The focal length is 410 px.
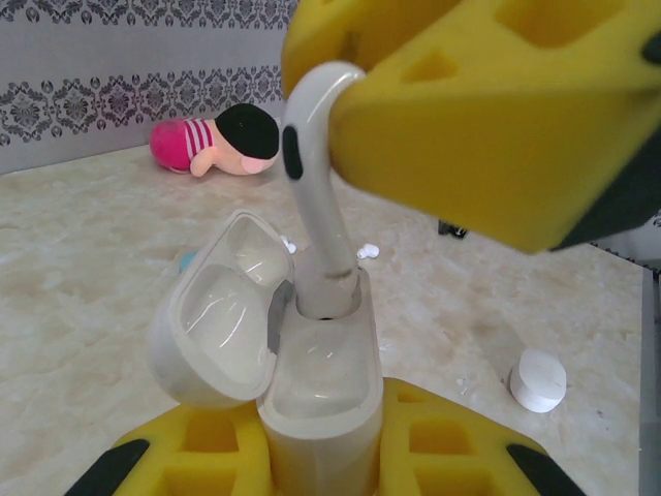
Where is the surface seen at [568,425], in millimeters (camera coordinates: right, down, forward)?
(208, 147, 341)

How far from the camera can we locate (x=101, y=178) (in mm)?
528

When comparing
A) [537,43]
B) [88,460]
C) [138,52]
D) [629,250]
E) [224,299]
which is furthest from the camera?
[629,250]

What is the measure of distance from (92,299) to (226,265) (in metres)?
0.337

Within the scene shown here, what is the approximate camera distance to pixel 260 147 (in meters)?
0.568

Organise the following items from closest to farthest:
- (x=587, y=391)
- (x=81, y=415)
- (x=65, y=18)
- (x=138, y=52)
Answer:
(x=81, y=415) → (x=587, y=391) → (x=65, y=18) → (x=138, y=52)

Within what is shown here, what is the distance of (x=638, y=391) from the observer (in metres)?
0.388

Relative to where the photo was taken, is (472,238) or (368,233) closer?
(368,233)

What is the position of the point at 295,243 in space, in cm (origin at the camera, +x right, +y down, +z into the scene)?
(-3.3, -1.0, 48.9)

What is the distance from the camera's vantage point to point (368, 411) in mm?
63

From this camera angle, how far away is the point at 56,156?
1.761ft

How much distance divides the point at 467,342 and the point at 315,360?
36.3 centimetres

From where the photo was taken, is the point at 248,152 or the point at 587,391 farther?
the point at 248,152

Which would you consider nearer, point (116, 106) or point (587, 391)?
point (587, 391)

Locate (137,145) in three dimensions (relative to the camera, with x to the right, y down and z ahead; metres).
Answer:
(-0.288, -0.165, 0.627)

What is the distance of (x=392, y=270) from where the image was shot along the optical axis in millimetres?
480

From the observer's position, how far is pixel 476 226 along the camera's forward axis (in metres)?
0.061

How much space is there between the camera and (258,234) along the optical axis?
100mm

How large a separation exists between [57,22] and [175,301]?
0.571m

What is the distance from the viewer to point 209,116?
28.13 inches

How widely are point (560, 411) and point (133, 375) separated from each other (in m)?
0.356

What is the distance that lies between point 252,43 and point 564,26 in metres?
0.770

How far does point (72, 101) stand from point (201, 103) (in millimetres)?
213
